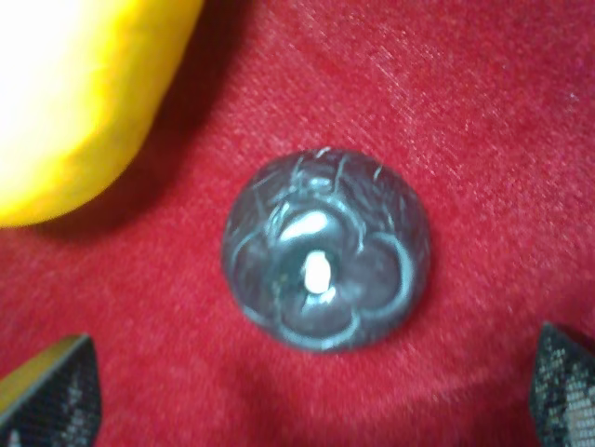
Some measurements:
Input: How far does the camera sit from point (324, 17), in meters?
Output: 0.172
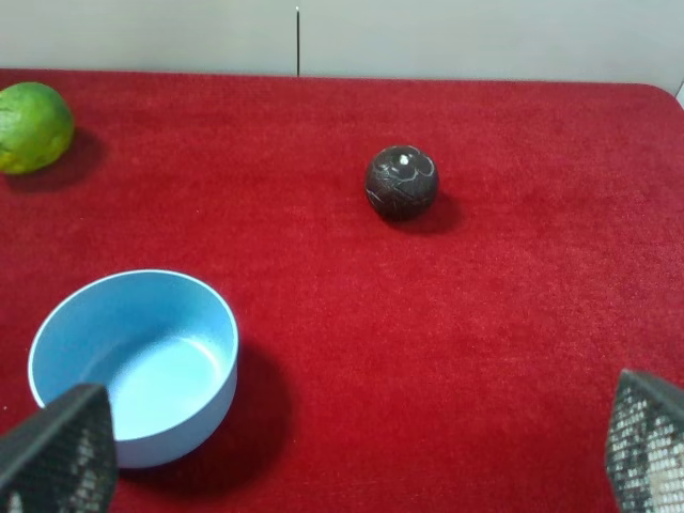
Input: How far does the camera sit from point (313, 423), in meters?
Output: 0.411
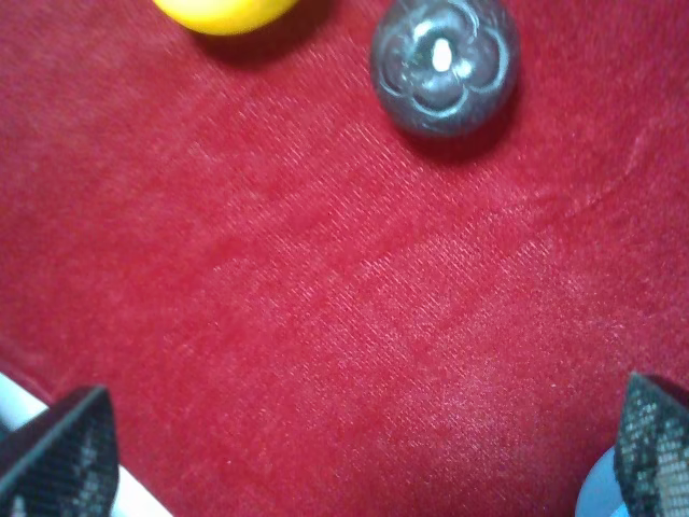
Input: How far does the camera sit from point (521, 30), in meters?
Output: 0.283
